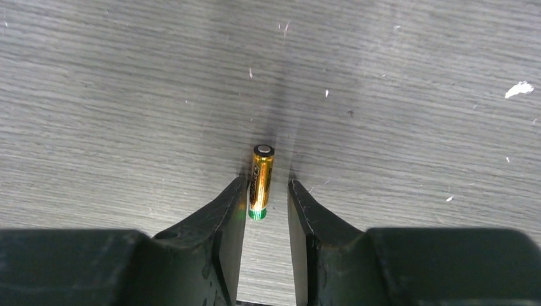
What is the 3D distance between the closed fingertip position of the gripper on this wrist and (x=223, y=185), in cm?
2.4

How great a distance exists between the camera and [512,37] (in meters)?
0.108

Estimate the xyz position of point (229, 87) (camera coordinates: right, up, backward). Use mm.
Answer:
(-19, 30, -123)

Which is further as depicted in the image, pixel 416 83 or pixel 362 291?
pixel 416 83

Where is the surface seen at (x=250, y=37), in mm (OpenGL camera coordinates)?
(-9, 47, -112)

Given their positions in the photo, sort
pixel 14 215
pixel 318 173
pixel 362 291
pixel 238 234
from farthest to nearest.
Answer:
pixel 14 215, pixel 318 173, pixel 238 234, pixel 362 291

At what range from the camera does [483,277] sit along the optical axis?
3.1cm

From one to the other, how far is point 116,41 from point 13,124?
0.076 m

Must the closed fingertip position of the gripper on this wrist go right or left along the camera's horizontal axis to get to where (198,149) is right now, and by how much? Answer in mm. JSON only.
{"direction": "left", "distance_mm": 34}

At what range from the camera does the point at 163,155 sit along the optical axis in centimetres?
14.3

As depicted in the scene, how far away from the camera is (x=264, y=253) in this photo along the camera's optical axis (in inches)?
7.11

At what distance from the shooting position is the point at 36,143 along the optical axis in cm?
14.2

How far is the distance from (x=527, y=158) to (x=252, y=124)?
0.454ft

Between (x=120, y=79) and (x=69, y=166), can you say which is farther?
(x=69, y=166)

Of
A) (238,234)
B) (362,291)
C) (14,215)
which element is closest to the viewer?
(362,291)

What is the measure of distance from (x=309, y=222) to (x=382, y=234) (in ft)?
0.171

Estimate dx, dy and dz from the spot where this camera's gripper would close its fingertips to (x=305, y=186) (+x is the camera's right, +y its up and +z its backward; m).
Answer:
(0.022, -0.001, -0.001)

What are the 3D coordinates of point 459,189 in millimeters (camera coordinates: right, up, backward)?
(102, -19, -148)

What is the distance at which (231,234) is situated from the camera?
9.0 centimetres

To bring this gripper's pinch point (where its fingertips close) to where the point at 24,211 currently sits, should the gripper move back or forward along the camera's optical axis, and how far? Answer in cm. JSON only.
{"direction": "forward", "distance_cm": 1.9}

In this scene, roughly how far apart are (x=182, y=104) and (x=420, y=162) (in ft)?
0.397

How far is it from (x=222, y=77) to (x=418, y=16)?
0.082 m

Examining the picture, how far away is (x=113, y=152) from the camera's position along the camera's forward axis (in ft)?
0.471

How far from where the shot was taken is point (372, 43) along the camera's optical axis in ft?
0.366

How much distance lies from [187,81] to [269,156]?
5.0 cm

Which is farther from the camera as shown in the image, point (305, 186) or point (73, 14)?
point (305, 186)

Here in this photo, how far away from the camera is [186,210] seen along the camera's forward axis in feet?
0.536
